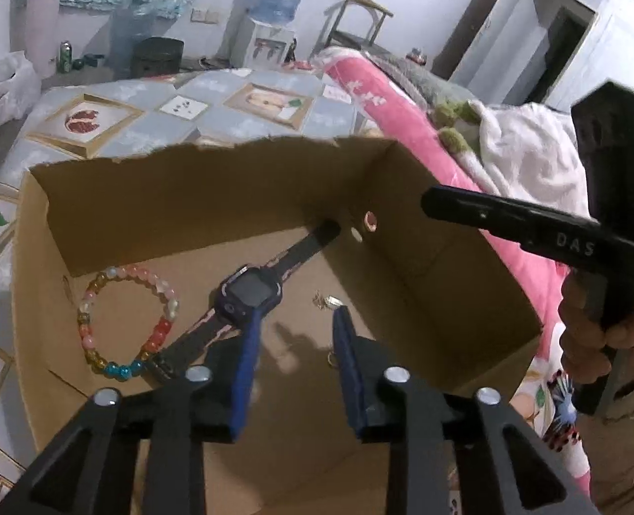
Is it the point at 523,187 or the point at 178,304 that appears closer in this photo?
the point at 178,304

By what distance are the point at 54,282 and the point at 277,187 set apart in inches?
7.10

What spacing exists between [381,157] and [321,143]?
0.081m

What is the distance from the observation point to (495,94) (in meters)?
2.613

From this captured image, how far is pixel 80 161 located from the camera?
0.407ft

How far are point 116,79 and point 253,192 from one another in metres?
1.584

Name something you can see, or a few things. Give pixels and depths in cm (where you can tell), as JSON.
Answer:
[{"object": "open cardboard box", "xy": [212, 186], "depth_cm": 20.2}, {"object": "dark watch", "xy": [244, 294], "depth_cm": 23.0}, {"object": "beaded bracelet", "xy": [127, 322]}]

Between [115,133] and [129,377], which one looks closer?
[129,377]

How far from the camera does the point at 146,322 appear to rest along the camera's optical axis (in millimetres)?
196

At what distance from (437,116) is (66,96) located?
71.7 centimetres

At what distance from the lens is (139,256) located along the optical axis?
0.215 metres

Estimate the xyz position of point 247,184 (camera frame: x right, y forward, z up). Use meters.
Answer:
(-0.052, 0.220, 0.054)

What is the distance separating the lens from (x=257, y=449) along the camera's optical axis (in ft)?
0.581

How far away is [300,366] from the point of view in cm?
22.6

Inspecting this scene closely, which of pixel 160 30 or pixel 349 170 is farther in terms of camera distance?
pixel 160 30

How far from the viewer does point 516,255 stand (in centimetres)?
40.1

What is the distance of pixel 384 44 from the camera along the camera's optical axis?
185.4cm

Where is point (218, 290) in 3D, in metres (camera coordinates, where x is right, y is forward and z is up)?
(-0.075, 0.226, -0.026)
